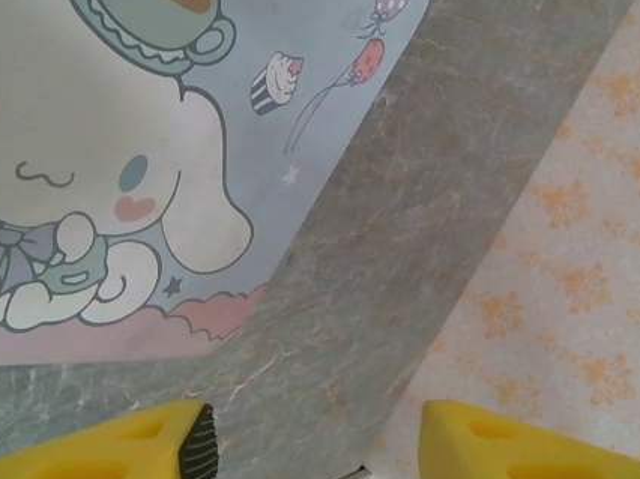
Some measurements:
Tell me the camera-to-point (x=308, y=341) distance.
40.2 cm

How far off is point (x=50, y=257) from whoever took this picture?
11.1 cm

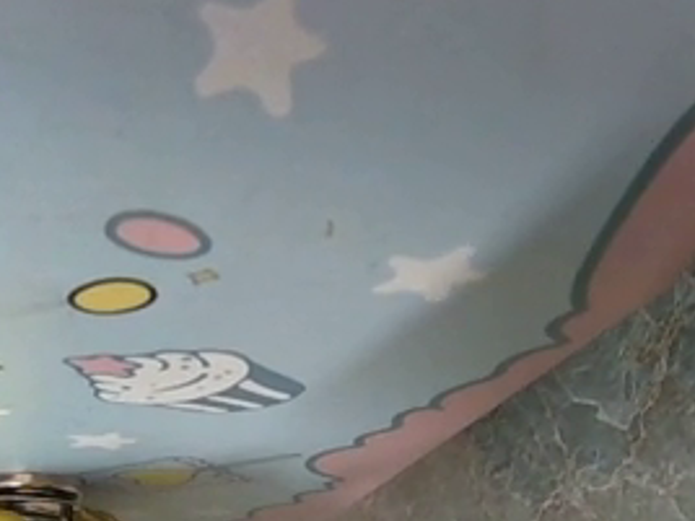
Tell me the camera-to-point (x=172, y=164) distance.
5.9 cm

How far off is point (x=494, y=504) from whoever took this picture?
18.0 cm

